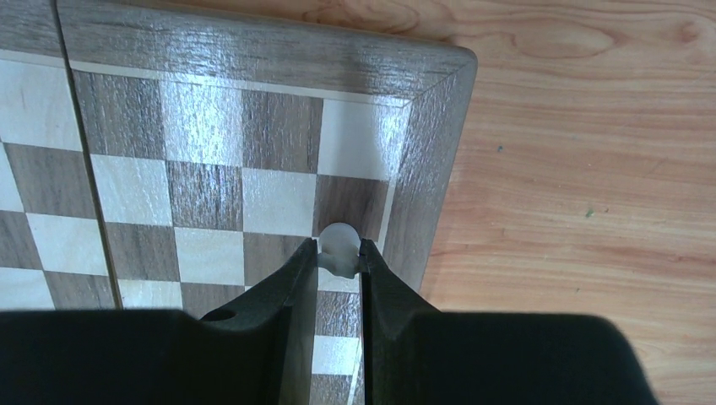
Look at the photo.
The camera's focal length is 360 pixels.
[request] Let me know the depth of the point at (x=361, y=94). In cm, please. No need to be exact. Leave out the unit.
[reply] 13
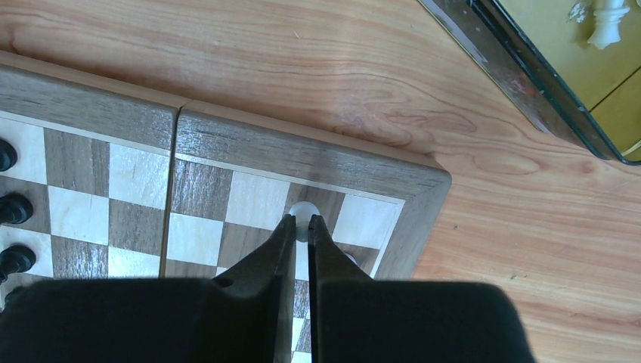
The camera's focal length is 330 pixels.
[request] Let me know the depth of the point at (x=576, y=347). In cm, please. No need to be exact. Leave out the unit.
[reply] 27
